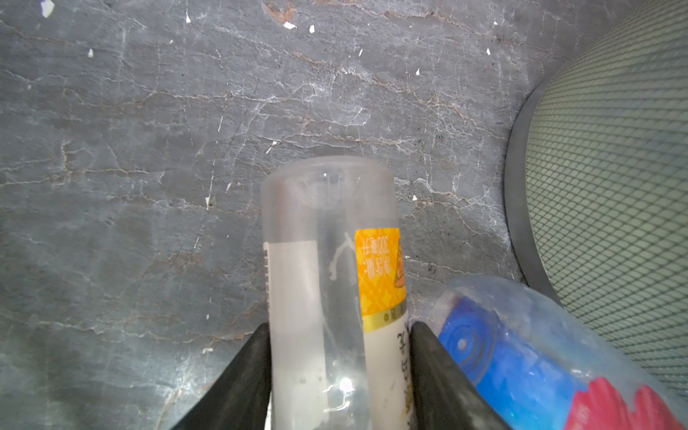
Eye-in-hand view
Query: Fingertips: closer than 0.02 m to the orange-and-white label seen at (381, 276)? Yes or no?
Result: No
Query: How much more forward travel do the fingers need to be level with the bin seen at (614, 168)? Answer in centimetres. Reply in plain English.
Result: Counting only the direction the gripper points, the bin seen at (614, 168) is ahead of the jaw tips by 3.5 cm.
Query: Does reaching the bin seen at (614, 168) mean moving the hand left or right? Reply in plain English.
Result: From the hand's current position, the bin seen at (614, 168) is to the right.
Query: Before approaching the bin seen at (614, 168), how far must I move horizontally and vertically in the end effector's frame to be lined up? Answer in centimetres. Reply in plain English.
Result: The in-plane displacement from the gripper axis to the bin seen at (614, 168) amounts to 11.4 cm to the right and 5.6 cm up.
